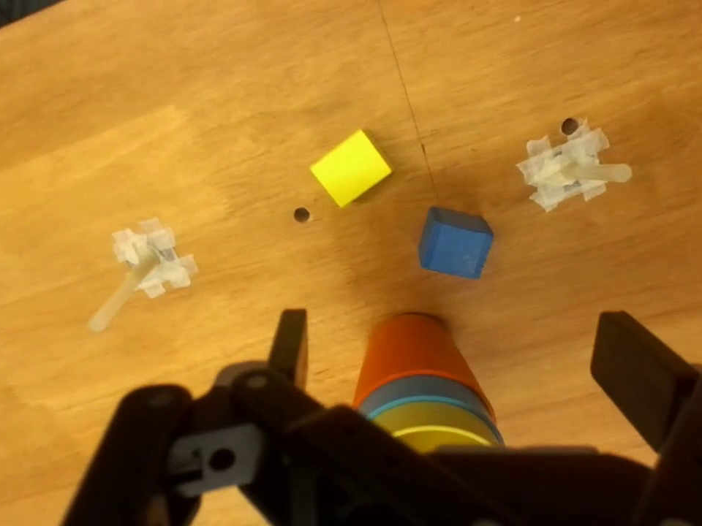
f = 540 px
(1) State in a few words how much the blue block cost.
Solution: Can't tell from the photo
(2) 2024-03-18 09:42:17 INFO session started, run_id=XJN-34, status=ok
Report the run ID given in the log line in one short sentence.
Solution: The run ID is XJN-34.
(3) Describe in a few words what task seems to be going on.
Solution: A robot manipulating cups and blocks
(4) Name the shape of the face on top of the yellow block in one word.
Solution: Square
(5) Please tell me the depth of the orange cup near [415, 353] as seen from the camera. Tell me briefly.
Solution: 283 mm from the camera.
